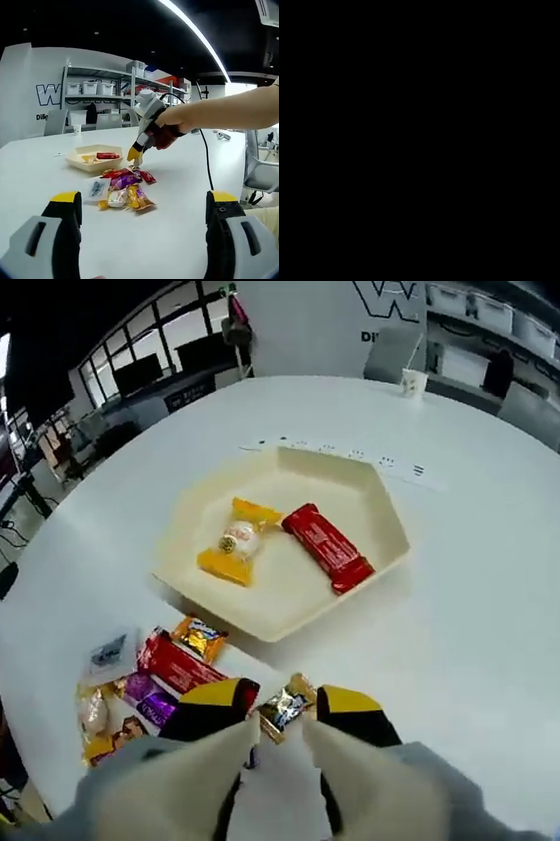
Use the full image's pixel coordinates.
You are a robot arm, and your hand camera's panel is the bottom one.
[request] Is the small gold-wrapped candy seen at (285, 705) less than 30 centimetres out from the lens? Answer yes or no.
[reply] Yes
[request] Is it the cream hexagonal tray seen at (369, 502) or the red bar seen at (328, 547) that's closer to the camera?
[reply] The red bar, it seems.
[request] depth of the yellow-wrapped sweet seen at (237, 541)
[reply] About 19.2 centimetres from the camera.
[request] pixel (99, 591) further than 10 centimetres from cam
Answer yes or no.
[reply] Yes
[request] Depth of pixel (365, 412) from the viewer?
[reply] Pixel (365, 412) sits about 40.0 centimetres away.
[request] checking depth order, pixel (205, 666) or pixel (204, 371) nearer the camera?
[reply] pixel (205, 666)
[request] which one is more distant pixel (354, 389) or pixel (232, 765)
[reply] Pixel (354, 389), it's more distant.
[request] Find the distance between the small gold-wrapped candy seen at (285, 705) and the cream hexagonal tray seen at (369, 502).
[reply] Approximately 18.8 centimetres.
